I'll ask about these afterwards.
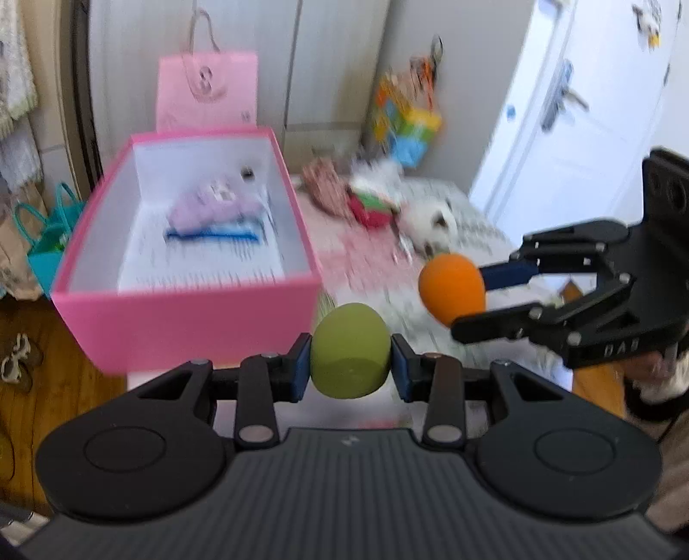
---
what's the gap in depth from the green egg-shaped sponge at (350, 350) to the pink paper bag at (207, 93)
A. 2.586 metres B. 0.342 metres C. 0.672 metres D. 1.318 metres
C
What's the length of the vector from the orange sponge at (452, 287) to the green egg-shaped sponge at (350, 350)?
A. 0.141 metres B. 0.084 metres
B
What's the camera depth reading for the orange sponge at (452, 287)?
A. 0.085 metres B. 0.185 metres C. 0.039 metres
B
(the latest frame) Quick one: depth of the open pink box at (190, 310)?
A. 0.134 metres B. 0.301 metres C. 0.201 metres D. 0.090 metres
C
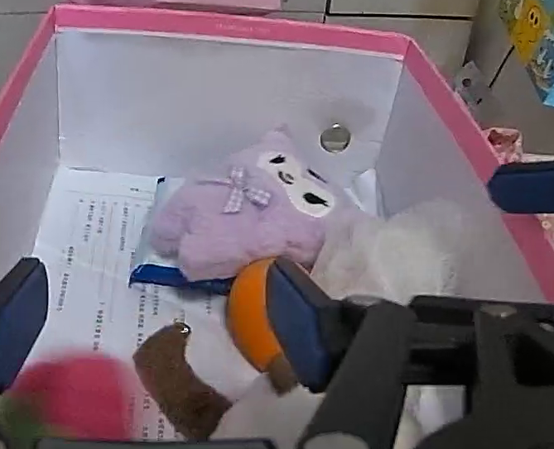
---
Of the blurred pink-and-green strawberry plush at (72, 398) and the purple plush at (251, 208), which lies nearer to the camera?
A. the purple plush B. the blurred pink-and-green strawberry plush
B
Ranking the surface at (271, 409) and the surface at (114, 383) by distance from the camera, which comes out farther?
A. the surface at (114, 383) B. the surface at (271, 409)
A
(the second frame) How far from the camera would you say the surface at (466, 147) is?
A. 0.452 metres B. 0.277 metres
B
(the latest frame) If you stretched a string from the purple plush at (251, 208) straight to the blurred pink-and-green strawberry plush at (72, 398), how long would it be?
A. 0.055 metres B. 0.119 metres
B
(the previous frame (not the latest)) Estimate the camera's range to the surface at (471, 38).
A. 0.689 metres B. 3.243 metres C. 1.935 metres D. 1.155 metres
A
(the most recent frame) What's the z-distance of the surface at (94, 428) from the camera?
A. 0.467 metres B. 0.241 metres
B
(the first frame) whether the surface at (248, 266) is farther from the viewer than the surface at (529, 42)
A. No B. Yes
A
